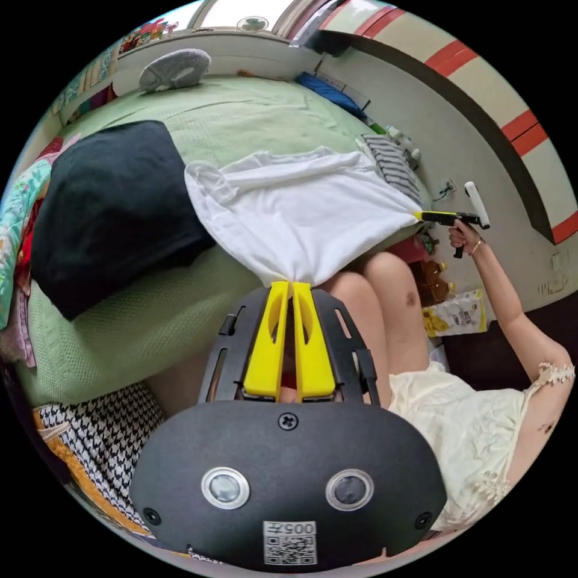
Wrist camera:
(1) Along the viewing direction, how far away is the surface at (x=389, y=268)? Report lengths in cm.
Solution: 29.2
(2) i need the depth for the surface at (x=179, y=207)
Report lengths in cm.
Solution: 18.1
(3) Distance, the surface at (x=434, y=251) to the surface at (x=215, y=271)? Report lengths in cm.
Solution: 126.2
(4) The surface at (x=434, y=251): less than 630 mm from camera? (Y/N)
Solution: N
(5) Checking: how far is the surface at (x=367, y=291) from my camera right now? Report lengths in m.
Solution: 0.264
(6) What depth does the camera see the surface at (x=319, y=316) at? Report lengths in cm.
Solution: 9.5
